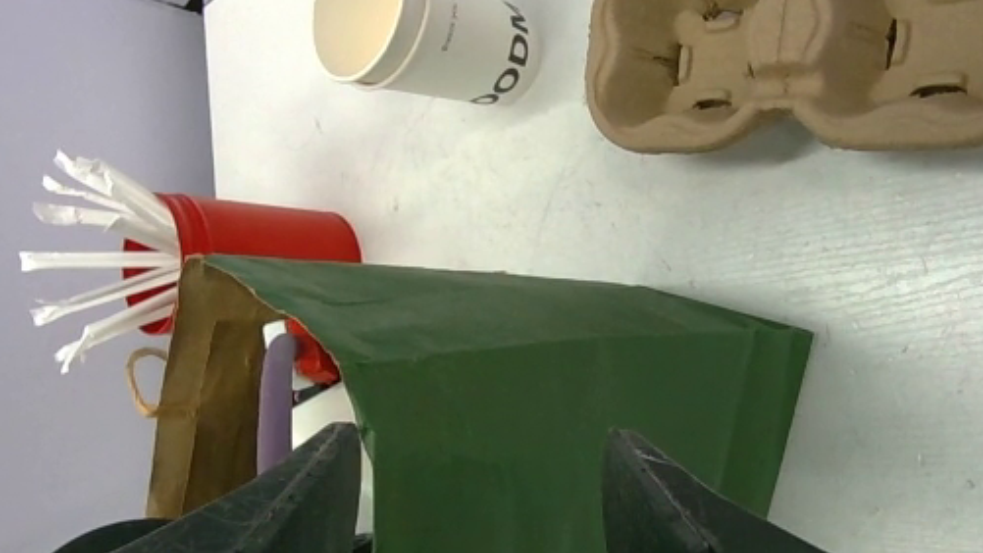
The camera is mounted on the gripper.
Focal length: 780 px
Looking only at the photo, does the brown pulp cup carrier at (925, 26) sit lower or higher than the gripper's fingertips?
higher
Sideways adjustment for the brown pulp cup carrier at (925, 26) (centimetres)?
19.1 cm to the right
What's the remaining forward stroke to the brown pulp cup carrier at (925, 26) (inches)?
9.4 in
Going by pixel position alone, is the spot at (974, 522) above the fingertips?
no
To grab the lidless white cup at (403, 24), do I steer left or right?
left
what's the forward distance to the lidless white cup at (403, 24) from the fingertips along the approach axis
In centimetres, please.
31.2 cm
